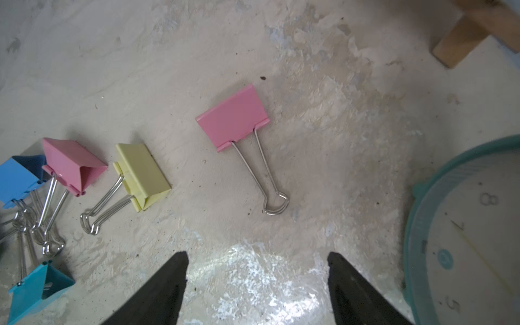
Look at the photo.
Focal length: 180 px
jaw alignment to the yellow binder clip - Left 9.6cm; up 0.6cm.
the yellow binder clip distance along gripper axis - 6.6cm.
